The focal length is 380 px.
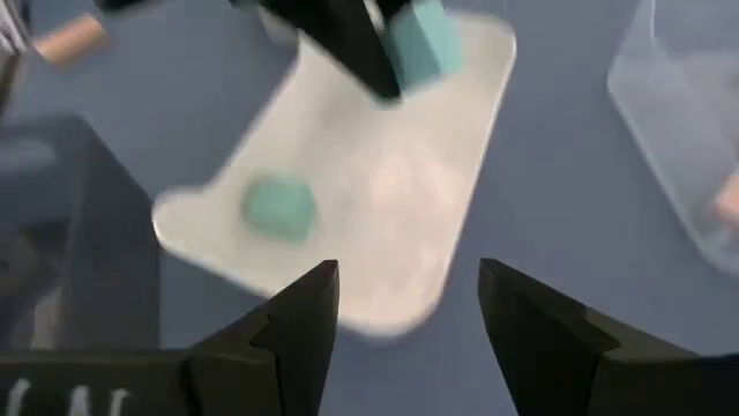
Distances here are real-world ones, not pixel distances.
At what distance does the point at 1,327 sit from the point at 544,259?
34.8cm

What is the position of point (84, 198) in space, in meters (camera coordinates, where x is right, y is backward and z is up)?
(-0.143, -0.185, 0.006)

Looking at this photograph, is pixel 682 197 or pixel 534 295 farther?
pixel 682 197

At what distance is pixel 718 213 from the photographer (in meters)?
0.21

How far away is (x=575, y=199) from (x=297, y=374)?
24.1cm

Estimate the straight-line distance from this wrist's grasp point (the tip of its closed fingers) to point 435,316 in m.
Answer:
0.12

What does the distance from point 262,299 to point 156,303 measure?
0.07 meters

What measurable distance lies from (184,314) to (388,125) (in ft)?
0.62

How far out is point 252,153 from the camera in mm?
224

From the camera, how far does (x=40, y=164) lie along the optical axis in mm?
231

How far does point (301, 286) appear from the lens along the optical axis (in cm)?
8.4

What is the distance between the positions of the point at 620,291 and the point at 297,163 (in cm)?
22.1

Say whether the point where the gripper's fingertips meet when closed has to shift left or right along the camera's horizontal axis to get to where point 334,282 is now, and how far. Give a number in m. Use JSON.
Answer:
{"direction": "left", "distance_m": 0.019}

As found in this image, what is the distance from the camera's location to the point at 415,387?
203mm

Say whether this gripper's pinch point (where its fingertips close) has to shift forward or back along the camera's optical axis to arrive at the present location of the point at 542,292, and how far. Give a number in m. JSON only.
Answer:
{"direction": "back", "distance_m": 0.029}

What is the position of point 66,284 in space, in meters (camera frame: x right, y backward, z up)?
(-0.133, -0.161, -0.033)

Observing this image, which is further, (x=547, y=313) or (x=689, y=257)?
(x=689, y=257)

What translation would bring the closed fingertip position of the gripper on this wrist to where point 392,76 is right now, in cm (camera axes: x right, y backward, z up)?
(-0.1, -4.8, 7.5)

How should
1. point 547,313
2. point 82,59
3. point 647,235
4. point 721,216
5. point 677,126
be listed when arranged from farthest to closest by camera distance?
point 82,59 → point 677,126 → point 647,235 → point 721,216 → point 547,313

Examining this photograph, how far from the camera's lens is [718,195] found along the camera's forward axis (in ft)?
0.75

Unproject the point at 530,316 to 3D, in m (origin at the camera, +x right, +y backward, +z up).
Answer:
(0.033, -0.076, -0.022)

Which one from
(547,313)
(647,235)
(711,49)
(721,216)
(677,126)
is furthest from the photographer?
(711,49)

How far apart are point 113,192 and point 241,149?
77 mm

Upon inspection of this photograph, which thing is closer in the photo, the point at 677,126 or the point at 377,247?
the point at 377,247

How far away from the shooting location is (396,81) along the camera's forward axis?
0.16 metres

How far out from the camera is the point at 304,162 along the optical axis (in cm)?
26.9

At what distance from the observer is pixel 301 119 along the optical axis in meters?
0.26
